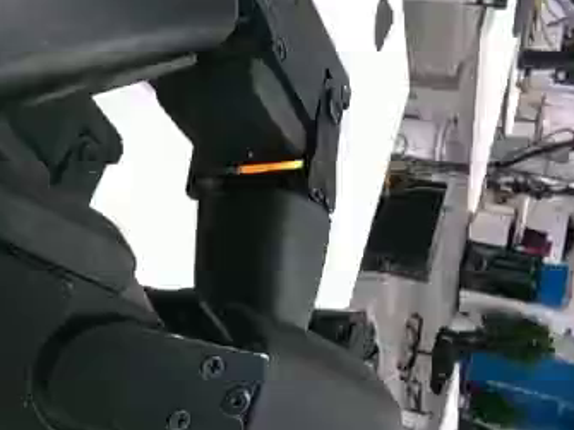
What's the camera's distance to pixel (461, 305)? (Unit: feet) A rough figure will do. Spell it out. sixteen feet
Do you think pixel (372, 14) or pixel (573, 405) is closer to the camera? pixel (372, 14)
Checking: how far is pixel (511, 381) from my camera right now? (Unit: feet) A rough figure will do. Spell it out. fifteen feet
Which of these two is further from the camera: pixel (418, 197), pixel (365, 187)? pixel (418, 197)
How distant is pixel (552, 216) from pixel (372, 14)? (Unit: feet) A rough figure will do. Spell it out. fourteen feet
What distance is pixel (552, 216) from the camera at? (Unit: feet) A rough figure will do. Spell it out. fifteen feet
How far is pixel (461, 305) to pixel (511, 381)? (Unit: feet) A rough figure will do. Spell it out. two feet
